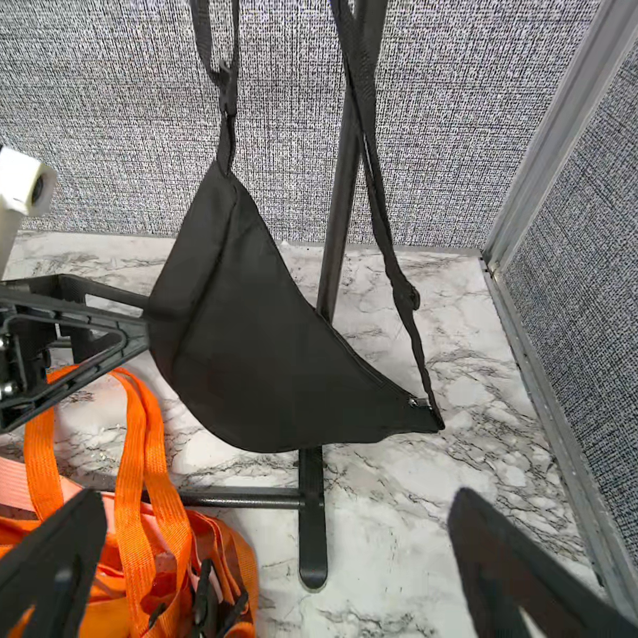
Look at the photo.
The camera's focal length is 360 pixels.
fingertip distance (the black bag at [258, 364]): 175 mm
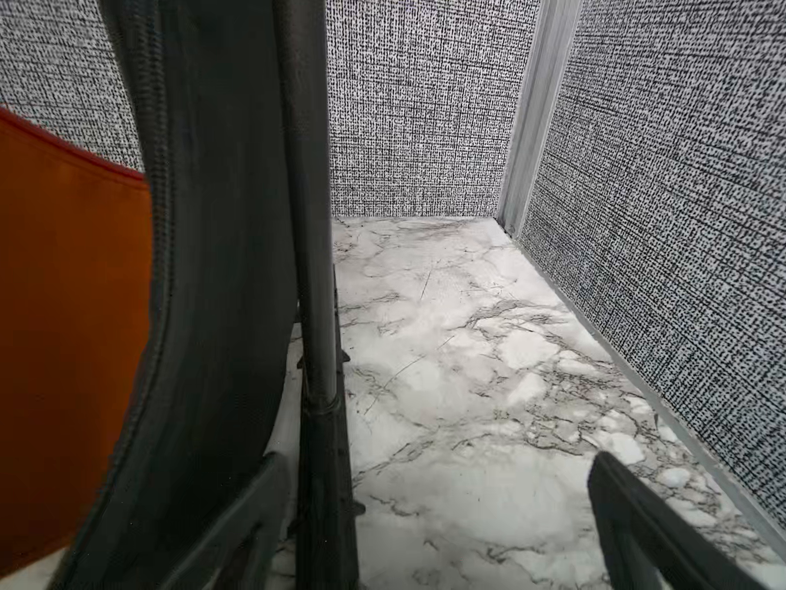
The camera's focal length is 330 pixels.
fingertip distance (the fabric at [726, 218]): 307 mm
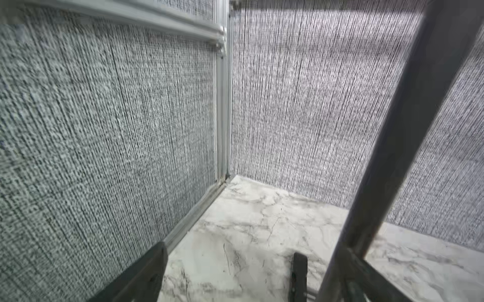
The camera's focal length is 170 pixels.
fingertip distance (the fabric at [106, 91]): 286 mm
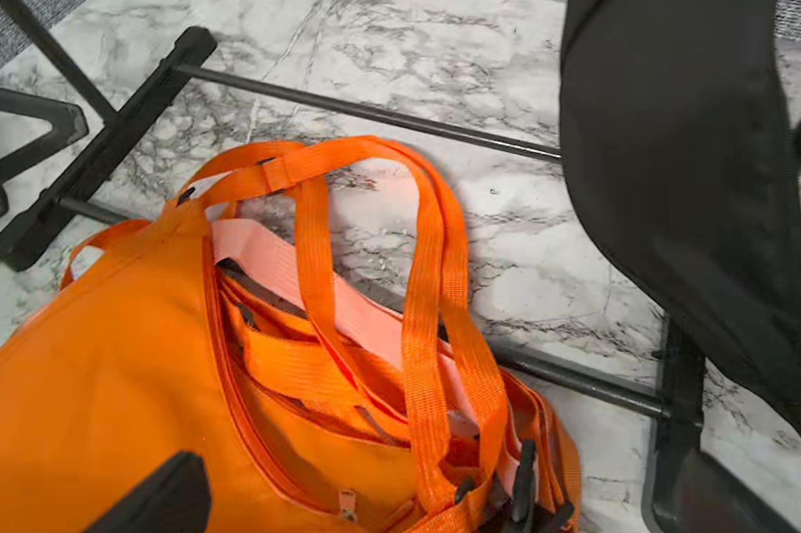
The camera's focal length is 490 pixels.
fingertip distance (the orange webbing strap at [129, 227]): 426 mm
